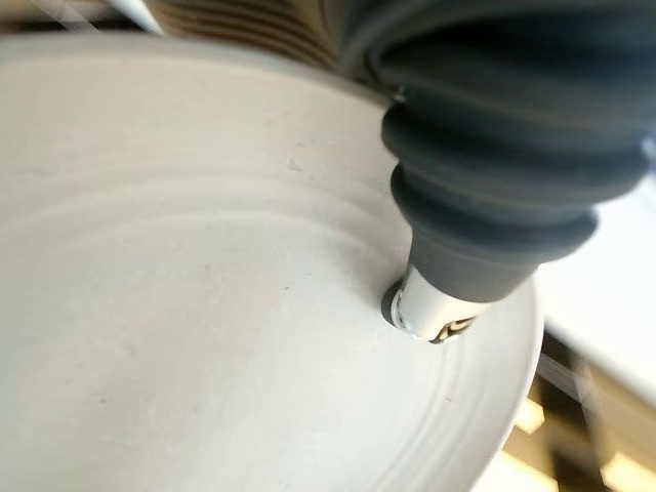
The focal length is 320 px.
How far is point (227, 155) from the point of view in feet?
0.28

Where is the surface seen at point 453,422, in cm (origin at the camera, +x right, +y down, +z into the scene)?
(4.6, 6.1, 12.4)

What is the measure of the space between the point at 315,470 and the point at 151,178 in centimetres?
10.1

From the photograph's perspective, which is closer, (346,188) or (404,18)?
(404,18)

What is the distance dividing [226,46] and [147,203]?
0.04 meters

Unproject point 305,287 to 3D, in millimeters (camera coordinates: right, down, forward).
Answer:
(-10, 8, 108)

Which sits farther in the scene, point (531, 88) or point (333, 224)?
point (333, 224)

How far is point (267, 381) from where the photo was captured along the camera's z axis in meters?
0.10

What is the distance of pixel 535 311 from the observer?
0.12 metres

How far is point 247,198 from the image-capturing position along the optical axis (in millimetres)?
94

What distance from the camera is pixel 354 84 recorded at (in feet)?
0.21

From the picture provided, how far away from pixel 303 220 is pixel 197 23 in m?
0.06

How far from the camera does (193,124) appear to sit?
0.08 m

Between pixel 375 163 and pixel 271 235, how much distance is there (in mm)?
40

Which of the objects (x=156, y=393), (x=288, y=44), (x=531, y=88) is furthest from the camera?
(x=156, y=393)

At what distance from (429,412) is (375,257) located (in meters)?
0.07

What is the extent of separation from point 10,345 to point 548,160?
119 mm

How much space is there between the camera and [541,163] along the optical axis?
48mm

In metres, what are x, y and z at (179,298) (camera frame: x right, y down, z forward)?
(-0.047, 0.010, 0.097)

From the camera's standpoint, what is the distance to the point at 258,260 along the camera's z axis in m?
0.10

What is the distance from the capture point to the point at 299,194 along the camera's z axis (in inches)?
3.82

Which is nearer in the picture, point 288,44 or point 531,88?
point 531,88

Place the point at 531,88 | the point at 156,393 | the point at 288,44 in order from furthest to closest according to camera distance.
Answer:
the point at 156,393
the point at 288,44
the point at 531,88
